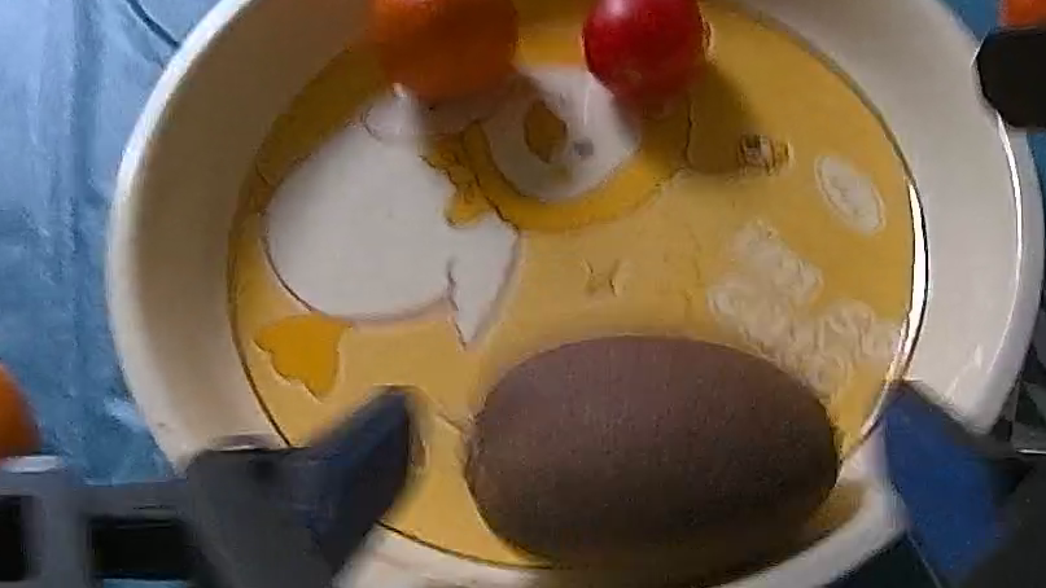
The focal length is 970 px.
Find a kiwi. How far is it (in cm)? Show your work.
Location: (638, 463)
Edge pixels: (465, 463), (837, 463)
Apparent size = 837 - 465 = 372 px
Real size ≈ 6.5 cm
Distance = focal length * real size / apparent size = 970 * 6.5 / 372 = 16.9 cm
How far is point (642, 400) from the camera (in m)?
0.160
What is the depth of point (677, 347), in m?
0.168
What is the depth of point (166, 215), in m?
0.200
